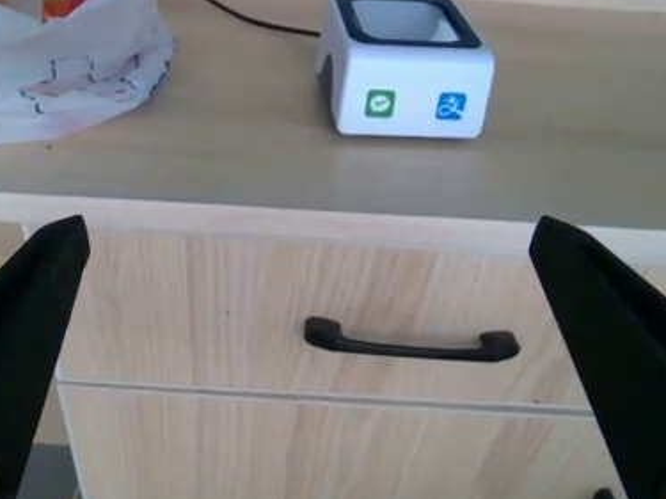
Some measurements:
Can you measure the black drawer handle at <411, 345> to the spot at pixel <315, 336>?
Answer:
66 mm
Which one is more distant from the lens: the spot at pixel <128, 121> or the spot at pixel <542, 498>?
Answer:
the spot at pixel <542, 498>
Seen from the camera, which is farther off, the spot at pixel <222, 48> or the black drawer handle at <411, 345>?
Answer:
the spot at pixel <222, 48>
Estimate the distance from the camera to the spot at pixel <233, 302>.
Answer:
348 mm
Depth to the spot at pixel <315, 336>, please.
Answer:
352 mm
Work out how far the spot at pixel <469, 240> is from the camera's viewpoint.
Answer:
325 mm
